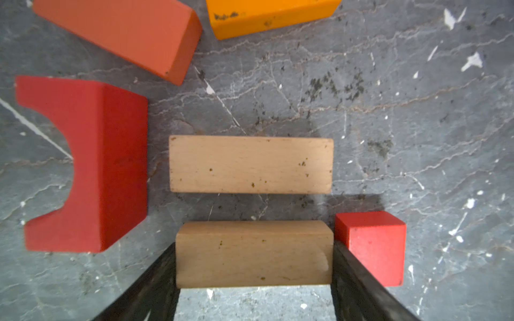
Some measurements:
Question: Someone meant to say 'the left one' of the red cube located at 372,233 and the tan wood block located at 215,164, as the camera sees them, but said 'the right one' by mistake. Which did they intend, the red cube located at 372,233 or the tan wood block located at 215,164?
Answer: the tan wood block

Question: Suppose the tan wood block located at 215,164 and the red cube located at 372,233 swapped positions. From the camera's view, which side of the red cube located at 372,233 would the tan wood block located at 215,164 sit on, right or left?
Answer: right

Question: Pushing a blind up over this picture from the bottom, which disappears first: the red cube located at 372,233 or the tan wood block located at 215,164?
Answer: the red cube

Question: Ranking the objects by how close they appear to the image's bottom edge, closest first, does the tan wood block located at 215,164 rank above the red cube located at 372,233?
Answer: no

